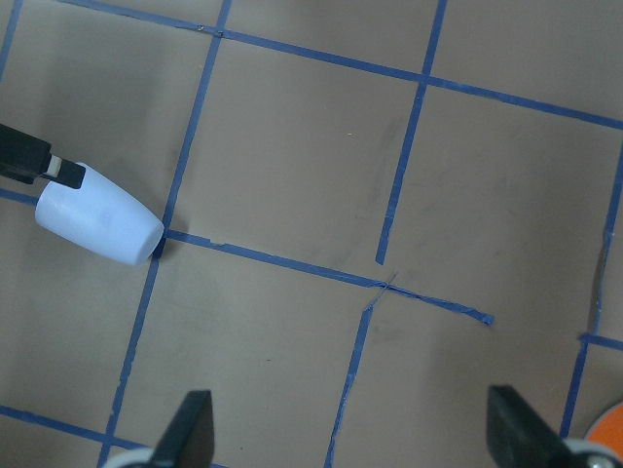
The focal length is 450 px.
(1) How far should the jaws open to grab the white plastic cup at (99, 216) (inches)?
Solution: 2.8 inches
